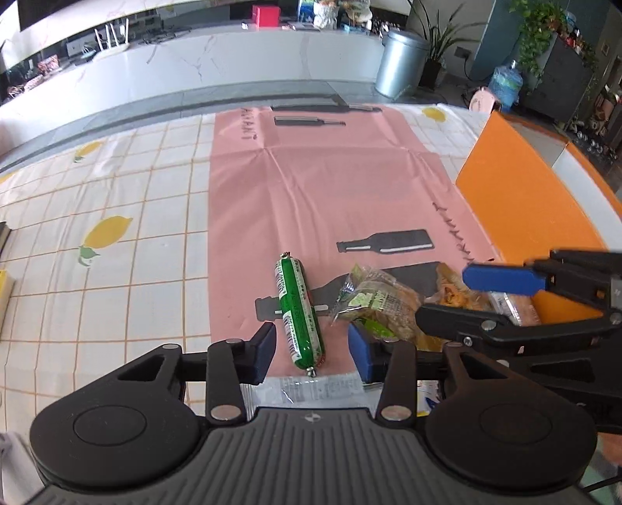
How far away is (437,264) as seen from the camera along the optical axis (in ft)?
0.847

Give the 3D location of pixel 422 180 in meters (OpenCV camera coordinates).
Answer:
(0.135, -0.097, 0.330)

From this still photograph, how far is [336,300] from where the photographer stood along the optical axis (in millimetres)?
226

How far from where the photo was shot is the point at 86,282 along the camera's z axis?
7.88 inches

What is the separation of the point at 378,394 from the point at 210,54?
1.562 metres

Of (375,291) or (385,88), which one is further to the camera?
(385,88)

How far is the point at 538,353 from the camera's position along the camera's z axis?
0.085 meters

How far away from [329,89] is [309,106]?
1200 millimetres

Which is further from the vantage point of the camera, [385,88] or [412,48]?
[385,88]

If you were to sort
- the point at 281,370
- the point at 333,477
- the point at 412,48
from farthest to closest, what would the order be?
1. the point at 412,48
2. the point at 281,370
3. the point at 333,477

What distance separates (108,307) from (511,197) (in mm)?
396

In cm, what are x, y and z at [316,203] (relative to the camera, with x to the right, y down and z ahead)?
(0.4, -5.5, 28.2)

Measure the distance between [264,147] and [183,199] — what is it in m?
0.114

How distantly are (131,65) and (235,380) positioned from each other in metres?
1.599

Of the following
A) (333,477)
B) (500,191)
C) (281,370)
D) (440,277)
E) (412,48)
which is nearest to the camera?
(333,477)

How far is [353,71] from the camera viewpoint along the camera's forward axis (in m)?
1.436

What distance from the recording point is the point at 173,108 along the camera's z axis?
1.125 metres

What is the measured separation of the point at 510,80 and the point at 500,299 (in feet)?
7.997

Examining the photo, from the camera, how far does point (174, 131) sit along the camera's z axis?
1.091 ft

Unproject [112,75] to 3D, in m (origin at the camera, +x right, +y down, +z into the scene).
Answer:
(-1.001, -0.919, 0.967)

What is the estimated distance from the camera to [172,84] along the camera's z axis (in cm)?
117.1

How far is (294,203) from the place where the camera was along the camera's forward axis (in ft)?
0.912

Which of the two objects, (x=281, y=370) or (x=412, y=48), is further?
(x=412, y=48)
